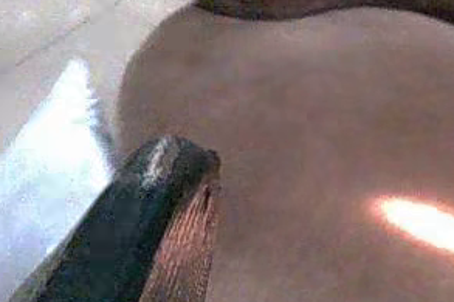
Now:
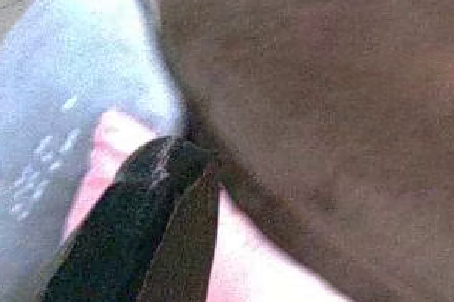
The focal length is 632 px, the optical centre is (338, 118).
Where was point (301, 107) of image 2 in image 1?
[238, 248]
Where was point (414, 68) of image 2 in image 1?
[326, 207]
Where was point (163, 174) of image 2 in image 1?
on the gripper
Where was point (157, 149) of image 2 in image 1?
on the gripper
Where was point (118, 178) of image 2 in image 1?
on the gripper
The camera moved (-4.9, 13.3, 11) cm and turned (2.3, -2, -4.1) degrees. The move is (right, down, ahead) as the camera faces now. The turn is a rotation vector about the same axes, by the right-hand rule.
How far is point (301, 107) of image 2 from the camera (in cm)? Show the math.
In image 1: (238, 248)
Lens distortion: small
Corrected for the turn = (238, 248) rotated by (-2.3, 2, 4.1) degrees = (250, 267)
Shift in y = 267 - 107 = 160 px
Pixels from centre = 267 - 118 = 149 px
Depth = (focal length · move down - pixels from centre · move ahead) / shift = (632 · 13.3 - 149 · 11) / 160 = (8405.6 - 1639) / 160 = 6766.6 / 160 = 42.3 cm
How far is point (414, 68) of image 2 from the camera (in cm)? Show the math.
In image 1: (326, 207)
Lens distortion: small
Corrected for the turn = (326, 207) rotated by (-2.3, 2, 4.1) degrees = (341, 233)
Shift in y = 233 - 68 = 165 px
Pixels from centre = 233 - 118 = 115 px
Depth = (focal length · move down - pixels from centre · move ahead) / shift = (632 · 13.3 - 115 · 11) / 165 = (8405.6 - 1265) / 165 = 7140.6 / 165 = 43.3 cm
